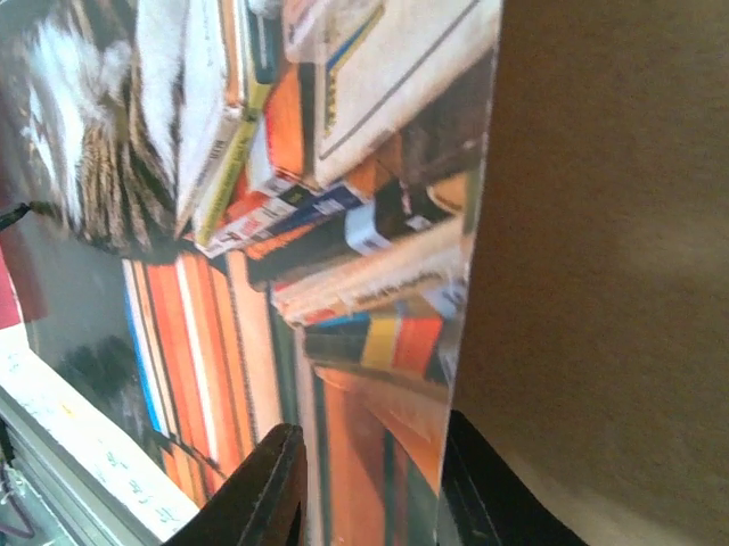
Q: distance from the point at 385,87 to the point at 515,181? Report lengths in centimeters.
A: about 3.5 cm
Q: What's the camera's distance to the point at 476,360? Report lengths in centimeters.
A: about 10.3 cm
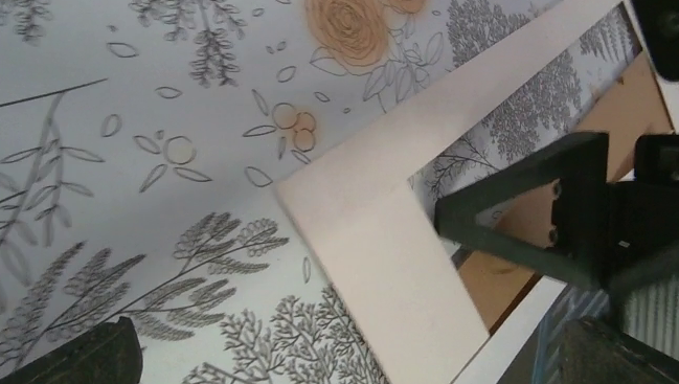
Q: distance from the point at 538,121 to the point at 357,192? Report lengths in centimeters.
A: about 13.9 cm
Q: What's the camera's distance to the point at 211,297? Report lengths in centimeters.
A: about 12.0 cm
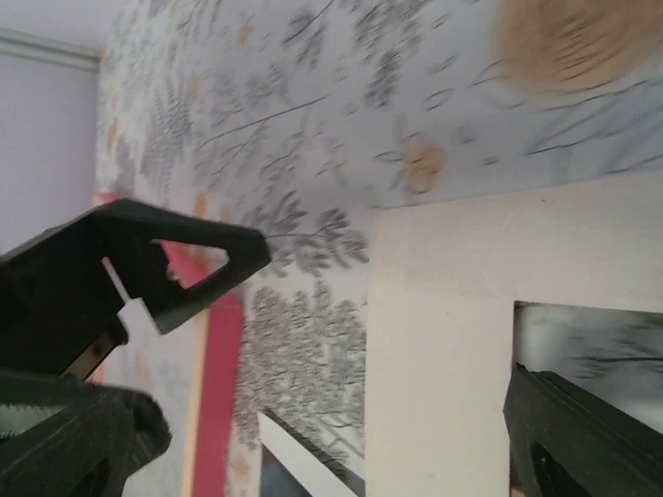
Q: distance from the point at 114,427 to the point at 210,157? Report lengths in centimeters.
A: about 20.3 cm
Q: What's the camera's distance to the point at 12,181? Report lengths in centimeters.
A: about 66.9 cm
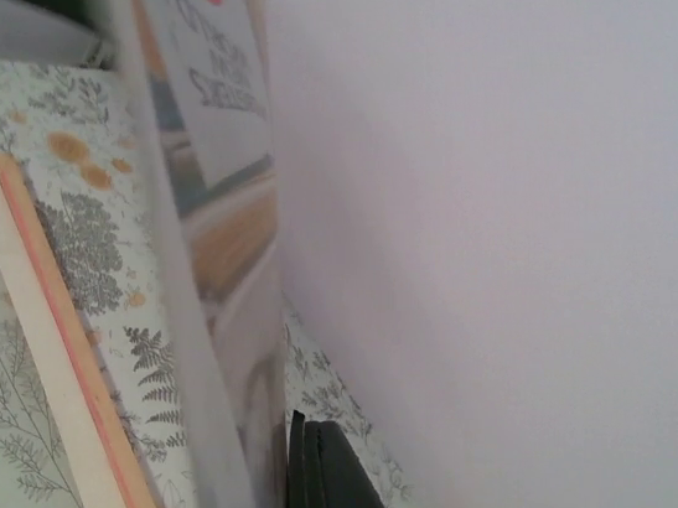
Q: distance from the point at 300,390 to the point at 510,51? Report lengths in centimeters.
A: about 33.5 cm
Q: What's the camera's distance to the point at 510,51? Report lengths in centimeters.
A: about 41.1 cm
